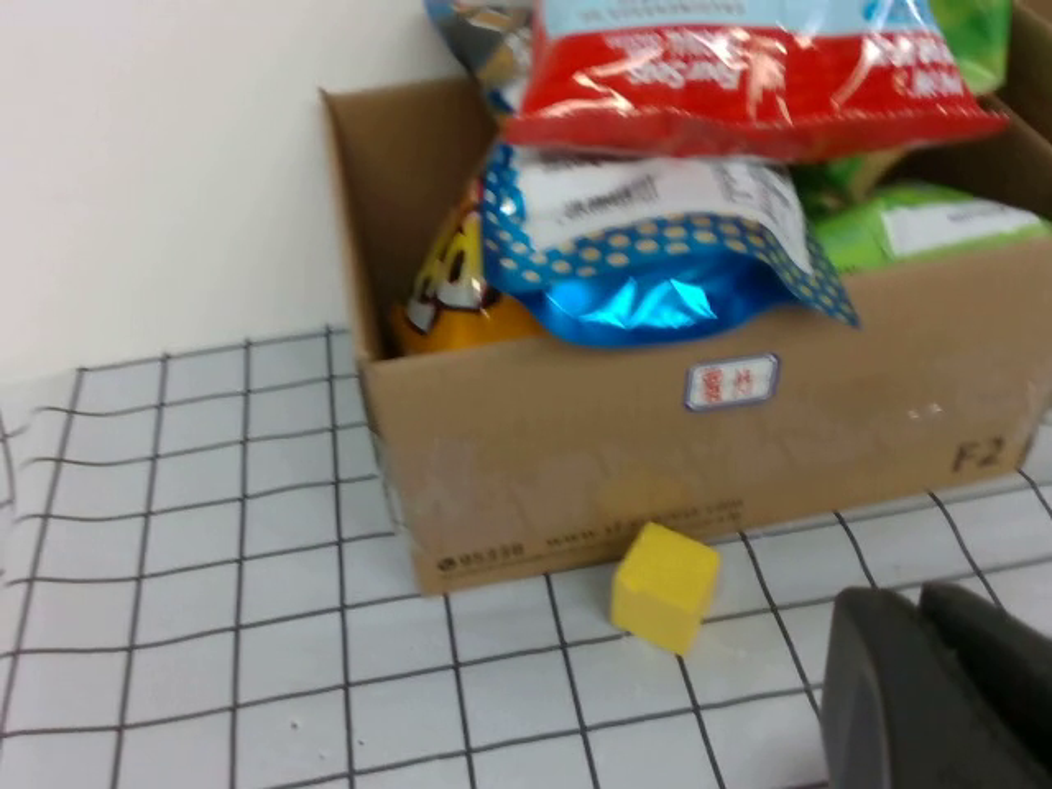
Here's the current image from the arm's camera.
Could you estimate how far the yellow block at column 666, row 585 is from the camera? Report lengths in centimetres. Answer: Around 42.5 cm.
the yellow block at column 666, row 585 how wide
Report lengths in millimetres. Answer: 43 mm or so.
